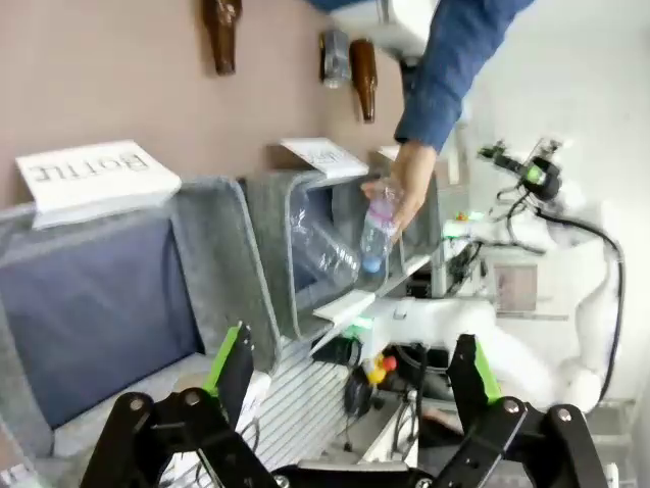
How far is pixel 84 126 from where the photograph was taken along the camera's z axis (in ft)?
0.987

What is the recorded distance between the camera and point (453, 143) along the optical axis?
2.154 m

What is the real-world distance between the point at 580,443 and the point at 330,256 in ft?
1.822

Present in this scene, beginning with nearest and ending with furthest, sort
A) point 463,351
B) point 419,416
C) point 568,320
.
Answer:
1. point 463,351
2. point 419,416
3. point 568,320

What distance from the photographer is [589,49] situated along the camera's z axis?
7.671 ft

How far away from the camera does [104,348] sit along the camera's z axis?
1.049ft

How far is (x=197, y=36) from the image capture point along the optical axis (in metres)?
0.411

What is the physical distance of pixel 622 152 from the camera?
7.872 feet

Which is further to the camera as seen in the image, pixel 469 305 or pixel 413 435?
pixel 413 435

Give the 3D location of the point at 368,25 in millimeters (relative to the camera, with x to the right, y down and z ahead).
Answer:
(177, -887, 1312)

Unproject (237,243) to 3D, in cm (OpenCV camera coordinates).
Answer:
(-9.2, -0.1, 38.2)

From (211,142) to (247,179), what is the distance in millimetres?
68

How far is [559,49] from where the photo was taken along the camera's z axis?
8.240 ft

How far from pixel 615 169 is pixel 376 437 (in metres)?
3.034

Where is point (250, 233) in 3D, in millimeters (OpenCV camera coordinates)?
(-76, -11, 371)

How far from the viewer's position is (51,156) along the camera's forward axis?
0.262 m

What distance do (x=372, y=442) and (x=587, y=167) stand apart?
299.9cm

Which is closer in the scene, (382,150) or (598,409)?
(382,150)

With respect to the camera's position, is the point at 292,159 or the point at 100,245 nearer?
the point at 100,245

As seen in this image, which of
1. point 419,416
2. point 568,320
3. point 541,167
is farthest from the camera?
point 568,320

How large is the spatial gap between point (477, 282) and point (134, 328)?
8.560ft

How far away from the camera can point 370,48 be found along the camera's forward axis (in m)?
0.737

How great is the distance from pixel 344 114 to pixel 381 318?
51.8 centimetres
